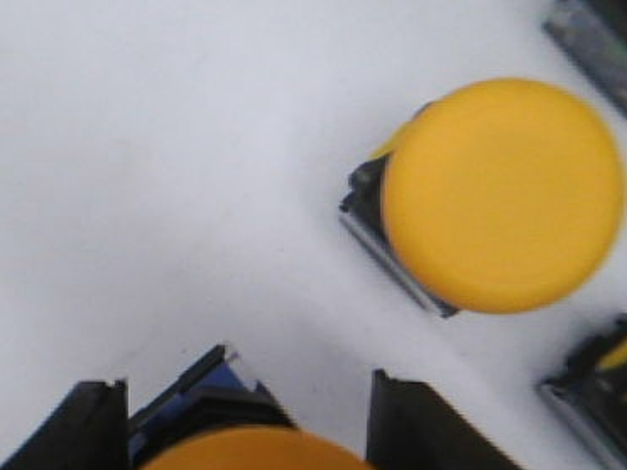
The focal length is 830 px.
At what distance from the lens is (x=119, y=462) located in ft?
0.389

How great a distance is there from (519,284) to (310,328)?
8.2 cm

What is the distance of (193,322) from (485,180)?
0.319 feet

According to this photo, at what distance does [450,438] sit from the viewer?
0.349 ft

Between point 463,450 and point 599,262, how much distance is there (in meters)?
0.047

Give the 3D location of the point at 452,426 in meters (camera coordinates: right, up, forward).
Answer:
(0.018, -0.025, 0.110)

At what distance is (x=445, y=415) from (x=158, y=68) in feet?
0.420

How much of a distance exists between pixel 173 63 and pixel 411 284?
8.1cm

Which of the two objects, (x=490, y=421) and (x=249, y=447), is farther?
(x=490, y=421)

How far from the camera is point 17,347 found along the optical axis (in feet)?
0.667

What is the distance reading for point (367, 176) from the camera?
0.169 meters

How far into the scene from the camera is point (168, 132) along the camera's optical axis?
0.207m

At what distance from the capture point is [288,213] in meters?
0.208

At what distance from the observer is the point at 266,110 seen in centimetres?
20.8

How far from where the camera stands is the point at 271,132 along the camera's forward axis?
0.208 meters

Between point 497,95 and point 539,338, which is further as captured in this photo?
point 539,338

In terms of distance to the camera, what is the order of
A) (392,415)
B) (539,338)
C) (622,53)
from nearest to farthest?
(392,415) → (622,53) → (539,338)

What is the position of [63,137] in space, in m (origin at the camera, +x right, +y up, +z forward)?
(-0.063, 0.025, 0.206)

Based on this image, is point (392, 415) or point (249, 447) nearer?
point (249, 447)

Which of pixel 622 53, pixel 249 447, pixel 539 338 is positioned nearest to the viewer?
pixel 249 447

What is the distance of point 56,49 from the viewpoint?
206 mm

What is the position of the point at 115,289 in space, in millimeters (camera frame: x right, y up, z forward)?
(-50, -14, 205)

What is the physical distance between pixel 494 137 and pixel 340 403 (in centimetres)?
9.6
